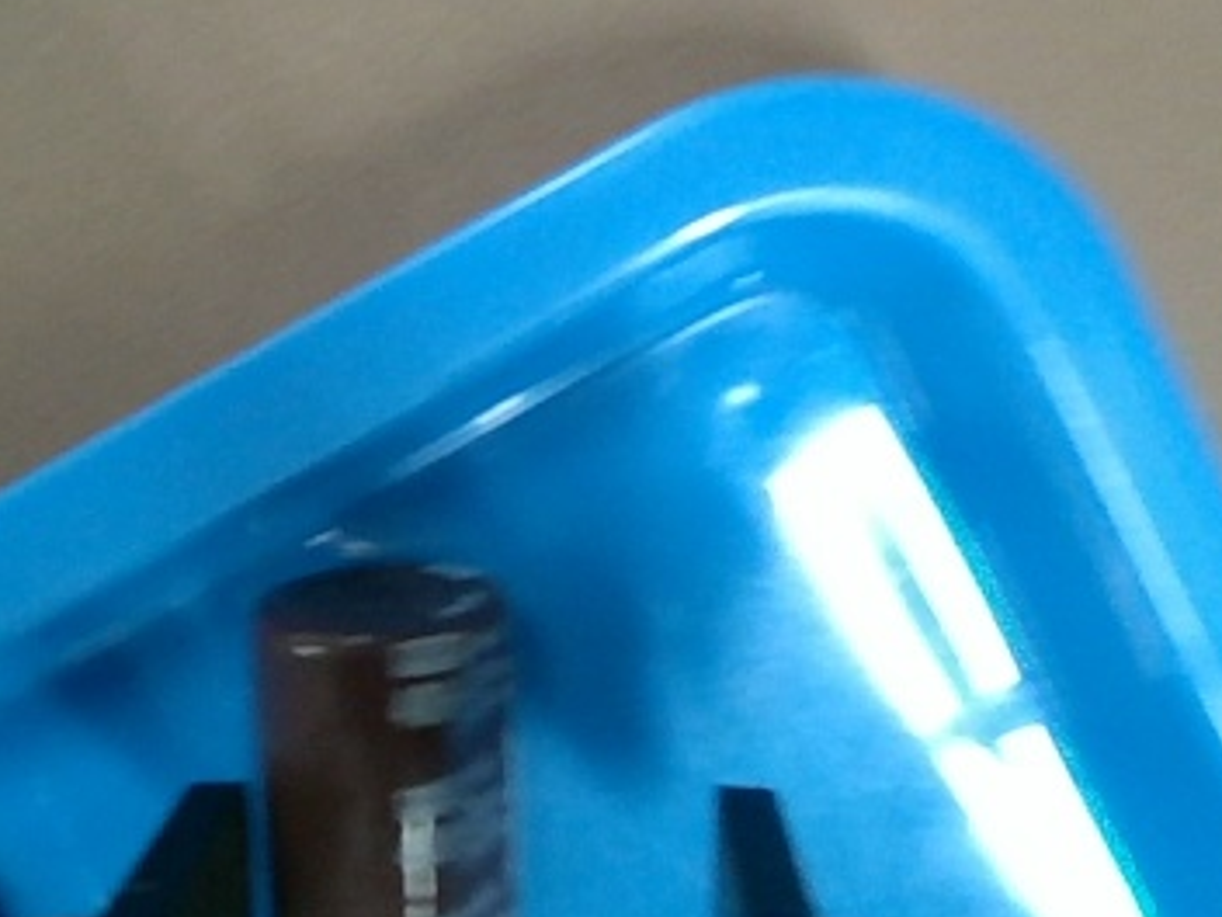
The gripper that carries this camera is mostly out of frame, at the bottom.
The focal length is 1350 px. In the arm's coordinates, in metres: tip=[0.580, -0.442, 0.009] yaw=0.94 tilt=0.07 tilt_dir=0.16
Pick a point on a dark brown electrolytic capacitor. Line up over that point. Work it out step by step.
Dark brown electrolytic capacitor: at (387, 668)
Spot straight below the gripper: (478, 898)
Offset right in the image ≈ -0.009 m
Offset up in the image ≈ 0.037 m
Image right, in the arm's axes = (cos(yaw), sin(yaw)) = (cos(0.94), sin(0.94)) = (0.590, 0.808)
Image up, in the arm's axes = (-sin(yaw), cos(yaw)) = (-0.808, 0.590)
Move = offset right × image right + offset up × image up = -0.009 × (0.590, 0.808) + 0.037 × (-0.808, 0.590) = (-0.035, 0.015) m
Goal = tip + move = (0.580, -0.442) + (-0.035, 0.015) = (0.545, -0.427) m
Length of the move = √((-0.035)² + 0.015²) = 0.038 m
Lined up before moving (within 0.02 m)? 0.038 ≥ 0.02, so no
